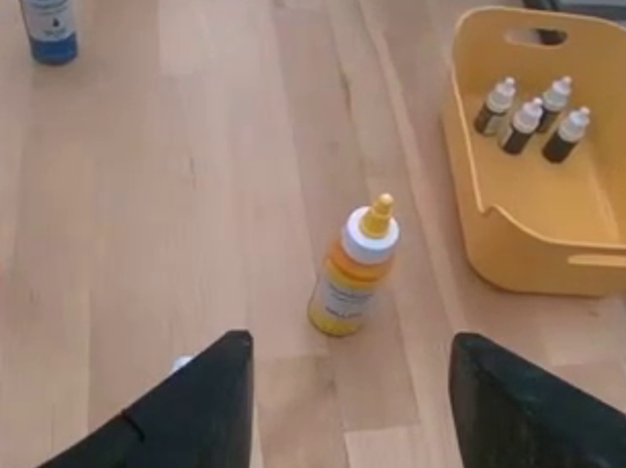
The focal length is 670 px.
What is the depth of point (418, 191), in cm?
47.8
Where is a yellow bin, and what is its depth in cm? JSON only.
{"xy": [584, 223], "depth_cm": 47.8}
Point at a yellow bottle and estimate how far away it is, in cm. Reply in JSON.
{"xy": [356, 266], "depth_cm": 34.3}
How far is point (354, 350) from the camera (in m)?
0.405
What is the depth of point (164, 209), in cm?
44.0
